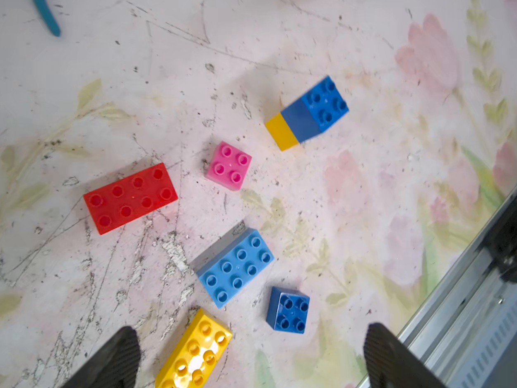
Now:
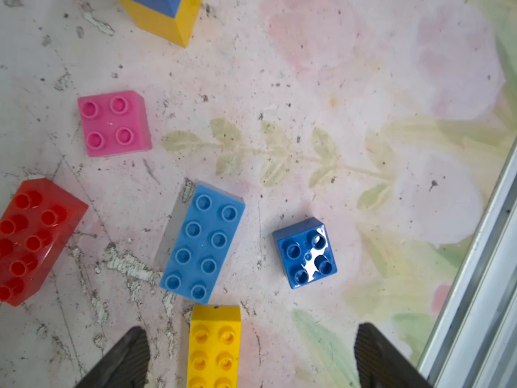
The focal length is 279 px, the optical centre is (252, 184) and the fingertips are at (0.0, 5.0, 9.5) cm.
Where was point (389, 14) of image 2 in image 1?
[382, 203]
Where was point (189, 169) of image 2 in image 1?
[247, 216]
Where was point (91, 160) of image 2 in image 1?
[196, 174]
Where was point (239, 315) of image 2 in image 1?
[230, 330]
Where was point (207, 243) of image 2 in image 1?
[243, 268]
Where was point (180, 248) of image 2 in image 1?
[227, 261]
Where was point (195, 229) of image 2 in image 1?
[242, 254]
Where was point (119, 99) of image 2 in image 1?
[245, 157]
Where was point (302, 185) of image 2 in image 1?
[302, 267]
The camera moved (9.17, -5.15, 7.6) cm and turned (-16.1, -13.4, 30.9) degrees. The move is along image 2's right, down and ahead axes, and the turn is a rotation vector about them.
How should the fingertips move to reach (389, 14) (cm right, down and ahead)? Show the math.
Match in image 1: (382, 203)
Lens distortion: small
Corrected for the turn = (382, 203) rotated by (16.1, 13.4, -30.9) degrees = (447, 18)
Shift in x = 447 - 389 = 58 px
Pixels from centre = 447 - 252 = 195 px
Depth = (focal length · move right - pixels from centre · move ahead) / shift = (279 · 9.17 - 195 · 7.6) / 58 = (2558.43 - 1482) / 58 = 1076.43 / 58 = 18.6 cm
Right of the camera ≈ 9.2 cm
Down from the camera ≈ -10.6 cm
Offset = (right, down, depth) - fingertips = (9.2, -10.6, 18.6) - (0.0, 5.0, 9.5) = (9.2, -15.6, 9.1) cm
If I closed now, would that point be between the fingertips? no
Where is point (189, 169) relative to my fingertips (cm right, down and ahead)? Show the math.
Match in image 1: (247, 216)
Lens distortion: small
Corrected for the turn = (247, 216) rotated by (16.1, 13.4, -30.9) degrees = (307, 120)
Shift in x = 307 - 189 = 118 px
Pixels from centre = 307 - 252 = 55 px
Depth = (focal length · move right - pixels from centre · move ahead) / shift = (279 · 9.17 - 55 · 7.6) / 118 = (2558.43 - 418) / 118 = 2140.43 / 118 = 18.1 cm
Right of the camera = (x - centre x) · depth / focal length = (189 - 252) · 18.1 / 279 = -4.1 cm
Down from the camera = (y - centre y) · depth / focal length = (169 - 184) · 18.1 / 279 = -1.0 cm
Offset = (right, down, depth) - fingertips = (-4.1, -1.0, 18.1) - (0.0, 5.0, 9.5) = (-4.1, -6.0, 8.6) cm
If I closed now, would that point be between the fingertips? no
